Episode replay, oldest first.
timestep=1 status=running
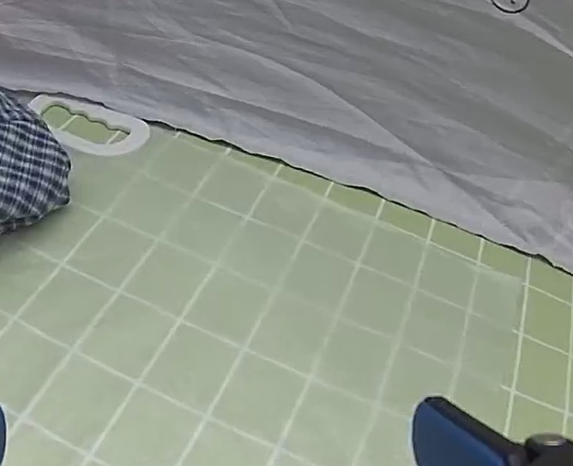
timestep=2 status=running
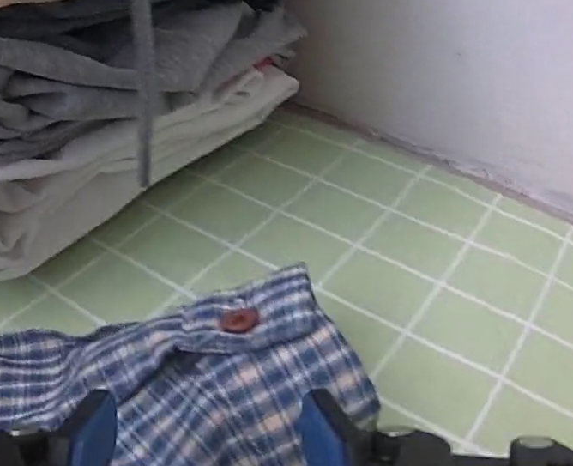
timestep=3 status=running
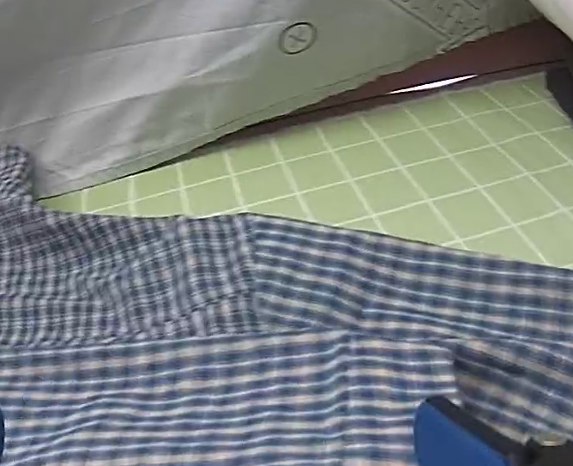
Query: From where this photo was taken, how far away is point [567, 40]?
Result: 47.4cm
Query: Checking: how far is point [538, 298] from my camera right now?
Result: 29.2cm
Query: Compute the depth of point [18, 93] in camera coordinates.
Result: 45.8cm
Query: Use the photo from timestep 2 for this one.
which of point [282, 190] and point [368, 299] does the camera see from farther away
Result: point [282, 190]
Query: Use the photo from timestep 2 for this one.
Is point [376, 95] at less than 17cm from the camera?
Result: nope
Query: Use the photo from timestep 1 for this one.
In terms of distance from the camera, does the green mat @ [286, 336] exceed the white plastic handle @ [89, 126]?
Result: nope
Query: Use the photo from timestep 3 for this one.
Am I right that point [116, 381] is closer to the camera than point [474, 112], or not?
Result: yep
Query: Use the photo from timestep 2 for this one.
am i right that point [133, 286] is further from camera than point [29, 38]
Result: yep
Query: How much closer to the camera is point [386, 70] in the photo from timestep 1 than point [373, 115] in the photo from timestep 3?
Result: 7.5cm
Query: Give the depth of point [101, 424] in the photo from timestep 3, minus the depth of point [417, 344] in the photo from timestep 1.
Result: -11.4cm
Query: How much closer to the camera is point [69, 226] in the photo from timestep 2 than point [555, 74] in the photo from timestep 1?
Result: 11.3cm
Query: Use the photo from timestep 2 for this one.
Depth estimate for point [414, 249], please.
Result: 31.8cm
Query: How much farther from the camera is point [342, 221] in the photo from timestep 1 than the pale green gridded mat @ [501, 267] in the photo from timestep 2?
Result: 11.5cm
